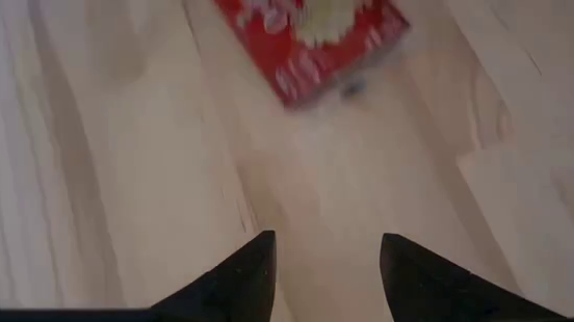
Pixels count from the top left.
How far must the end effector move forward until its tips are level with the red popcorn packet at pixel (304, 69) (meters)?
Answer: About 0.161 meters
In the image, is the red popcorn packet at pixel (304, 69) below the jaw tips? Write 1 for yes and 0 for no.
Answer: 0
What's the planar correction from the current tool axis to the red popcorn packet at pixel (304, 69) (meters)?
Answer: Left 0.010 meters and up 0.055 meters
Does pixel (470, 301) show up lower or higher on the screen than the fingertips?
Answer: Lower
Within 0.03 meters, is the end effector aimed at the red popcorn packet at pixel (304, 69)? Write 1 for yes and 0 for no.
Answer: 0
